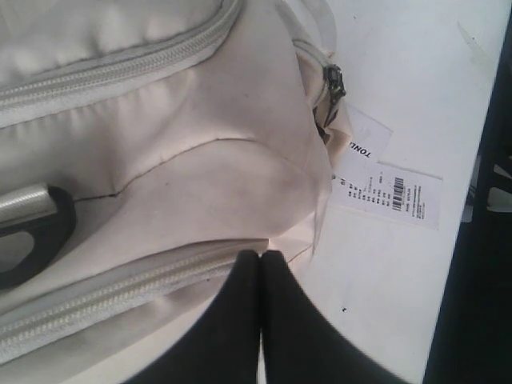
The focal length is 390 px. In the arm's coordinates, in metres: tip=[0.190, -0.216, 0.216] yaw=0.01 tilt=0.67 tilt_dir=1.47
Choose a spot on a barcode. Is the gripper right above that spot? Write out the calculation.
Barcode: pixel (398, 194)
Where the gripper would land: (232, 291)
Offset right in the image ≈ 0.146 m
Offset up in the image ≈ 0.084 m
Image right, in the arm's axes = (cos(yaw), sin(yaw)) = (cos(0.01), sin(0.01)) = (1.000, 0.010)
Image up, in the arm's axes = (-sin(yaw), cos(yaw)) = (-0.010, 1.000)
Move = offset right * image right + offset up * image up = 0.146 * (1.000, 0.010) + 0.084 * (-0.010, 1.000) = (0.145, 0.085) m
Target = tip + move = (0.190, -0.216) + (0.145, 0.085) = (0.335, -0.131) m
Distance to move = sqrt(0.145^2 + 0.085^2) = 0.168 m
Lined up (within 0.02 m)? 0.168 >= 0.02, so no
